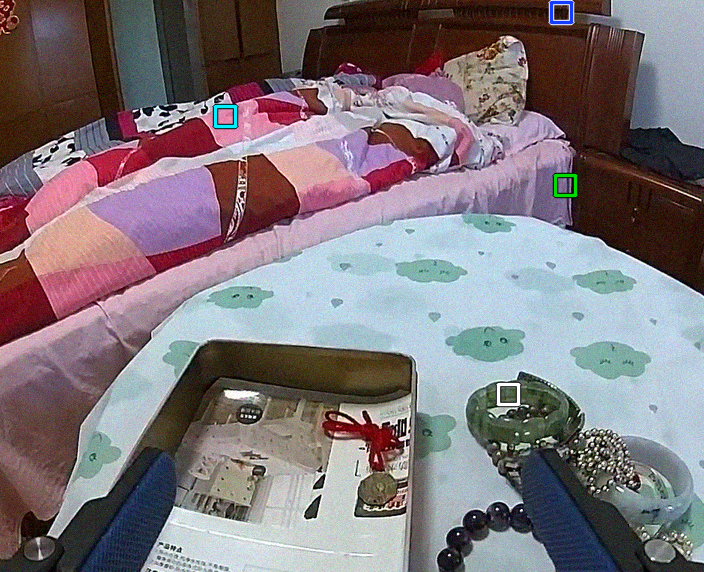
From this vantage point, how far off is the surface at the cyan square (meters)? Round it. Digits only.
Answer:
1.2
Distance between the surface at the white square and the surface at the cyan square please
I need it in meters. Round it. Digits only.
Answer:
1.2
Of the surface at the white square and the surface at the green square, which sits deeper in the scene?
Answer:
surface at the green square
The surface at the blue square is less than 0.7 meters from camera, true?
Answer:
no
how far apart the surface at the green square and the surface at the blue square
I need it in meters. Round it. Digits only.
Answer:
0.7
